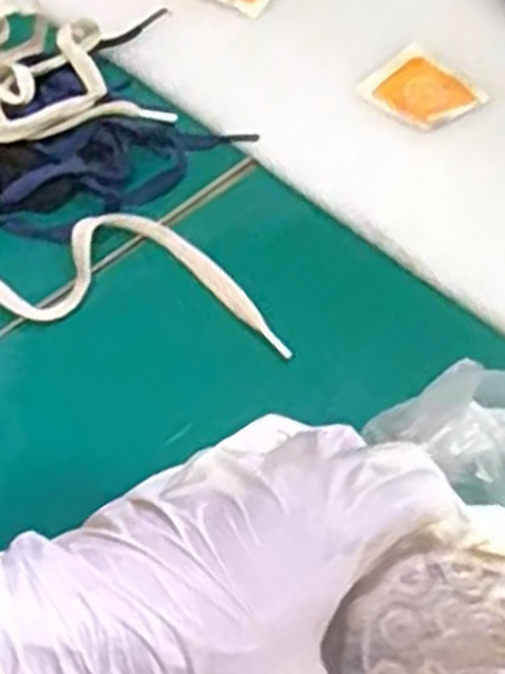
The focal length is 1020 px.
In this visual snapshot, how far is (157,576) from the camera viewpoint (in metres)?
0.315

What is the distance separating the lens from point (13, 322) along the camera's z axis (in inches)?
16.32

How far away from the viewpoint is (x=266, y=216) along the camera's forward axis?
0.469 m

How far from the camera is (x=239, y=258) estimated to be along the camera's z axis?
46.0 centimetres

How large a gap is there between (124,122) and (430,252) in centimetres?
14.8

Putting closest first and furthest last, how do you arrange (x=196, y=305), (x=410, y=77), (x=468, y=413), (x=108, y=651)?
(x=108, y=651) → (x=468, y=413) → (x=196, y=305) → (x=410, y=77)

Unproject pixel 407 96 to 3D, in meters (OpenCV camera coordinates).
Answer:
(0.072, -0.114, 0.505)

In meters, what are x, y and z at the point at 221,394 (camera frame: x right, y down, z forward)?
(-0.014, 0.025, 0.436)

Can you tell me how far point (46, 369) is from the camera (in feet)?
1.352

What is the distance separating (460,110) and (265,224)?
0.115m

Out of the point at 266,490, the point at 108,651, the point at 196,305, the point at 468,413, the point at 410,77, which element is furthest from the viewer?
the point at 410,77

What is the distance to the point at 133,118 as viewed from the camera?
461 mm

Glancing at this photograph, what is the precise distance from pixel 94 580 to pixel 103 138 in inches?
8.76

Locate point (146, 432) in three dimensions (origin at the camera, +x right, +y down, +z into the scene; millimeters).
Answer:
(-45, 40, 427)

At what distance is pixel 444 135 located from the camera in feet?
1.635

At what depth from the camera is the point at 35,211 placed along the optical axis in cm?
44.4

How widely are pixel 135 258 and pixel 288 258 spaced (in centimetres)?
7.0

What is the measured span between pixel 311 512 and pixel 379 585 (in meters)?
0.033

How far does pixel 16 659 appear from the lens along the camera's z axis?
11.48 inches

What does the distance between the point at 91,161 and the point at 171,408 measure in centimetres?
11.8

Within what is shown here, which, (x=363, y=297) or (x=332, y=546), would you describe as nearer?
(x=332, y=546)

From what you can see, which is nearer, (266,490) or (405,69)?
(266,490)

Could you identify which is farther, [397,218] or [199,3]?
[199,3]
